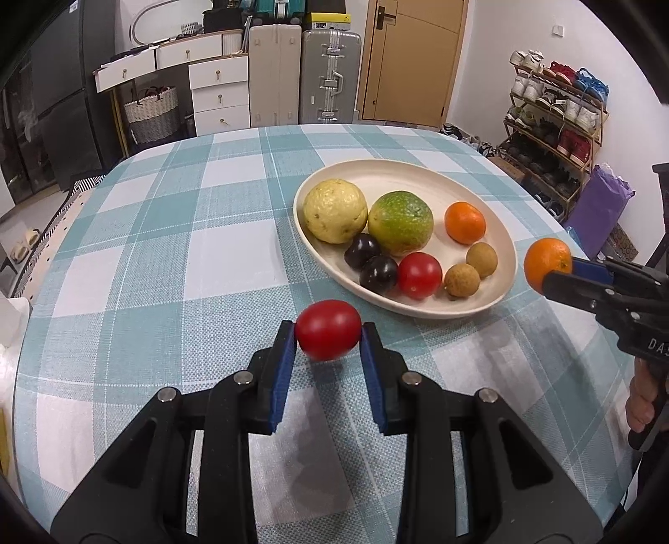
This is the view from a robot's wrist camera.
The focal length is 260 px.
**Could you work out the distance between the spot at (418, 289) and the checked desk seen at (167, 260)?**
191 mm

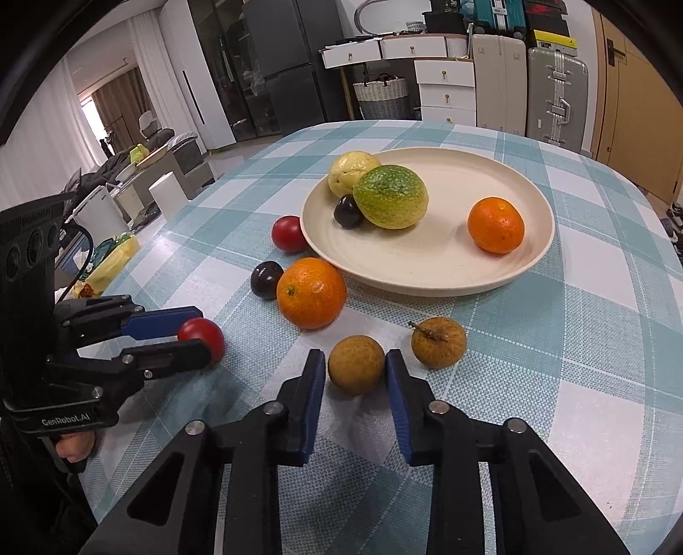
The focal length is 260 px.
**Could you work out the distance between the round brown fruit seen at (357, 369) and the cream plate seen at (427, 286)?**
52 mm

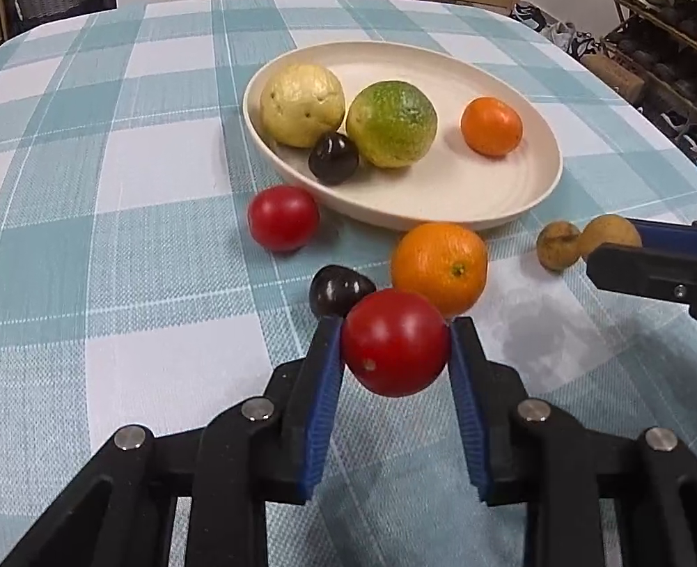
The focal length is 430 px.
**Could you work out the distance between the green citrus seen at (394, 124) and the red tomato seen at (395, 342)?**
130 mm

